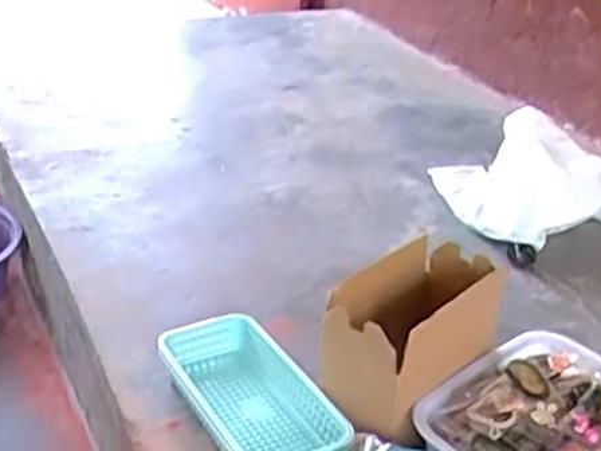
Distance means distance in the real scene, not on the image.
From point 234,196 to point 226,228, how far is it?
108mm

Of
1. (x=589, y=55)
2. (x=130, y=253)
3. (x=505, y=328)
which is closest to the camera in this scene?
(x=505, y=328)

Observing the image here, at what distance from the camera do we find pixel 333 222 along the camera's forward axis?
1344 millimetres

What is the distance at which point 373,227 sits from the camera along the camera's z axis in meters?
1.35

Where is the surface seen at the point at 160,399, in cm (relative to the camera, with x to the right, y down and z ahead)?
(-17.1, 21.2, 97.8)

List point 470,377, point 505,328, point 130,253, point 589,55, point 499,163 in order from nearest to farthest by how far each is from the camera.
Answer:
point 470,377, point 505,328, point 130,253, point 499,163, point 589,55

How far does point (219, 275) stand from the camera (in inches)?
46.74

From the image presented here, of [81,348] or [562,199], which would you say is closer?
[81,348]

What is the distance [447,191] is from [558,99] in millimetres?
525

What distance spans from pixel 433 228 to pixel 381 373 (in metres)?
0.57

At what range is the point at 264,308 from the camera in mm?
1130

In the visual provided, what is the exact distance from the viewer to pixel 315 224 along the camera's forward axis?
4.355 ft

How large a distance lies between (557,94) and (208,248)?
0.98 m

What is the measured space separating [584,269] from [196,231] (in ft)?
2.03

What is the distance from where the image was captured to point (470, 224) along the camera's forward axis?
53.32 inches

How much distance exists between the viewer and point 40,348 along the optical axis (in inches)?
50.94

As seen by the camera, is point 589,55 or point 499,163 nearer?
point 499,163

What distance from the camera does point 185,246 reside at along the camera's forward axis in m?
1.24

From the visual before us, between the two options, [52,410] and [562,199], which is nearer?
[52,410]

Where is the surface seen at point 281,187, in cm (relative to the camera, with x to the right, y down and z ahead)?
(-3.5, -6.8, 144.2)

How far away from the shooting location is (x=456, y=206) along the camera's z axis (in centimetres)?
139.6

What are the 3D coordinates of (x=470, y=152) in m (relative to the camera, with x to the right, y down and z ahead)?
(0.347, -0.150, 1.656)

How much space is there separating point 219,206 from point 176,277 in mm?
212
